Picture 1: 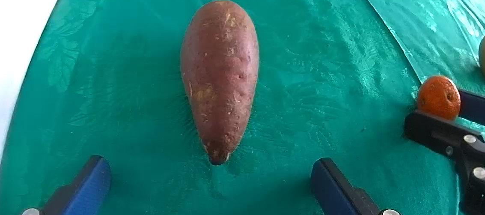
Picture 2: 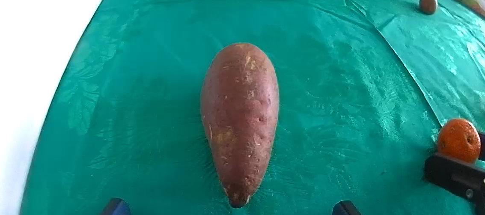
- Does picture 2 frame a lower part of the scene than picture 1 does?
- no
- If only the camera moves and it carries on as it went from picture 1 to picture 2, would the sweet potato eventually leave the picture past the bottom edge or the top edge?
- the bottom edge
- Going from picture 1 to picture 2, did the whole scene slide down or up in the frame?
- down
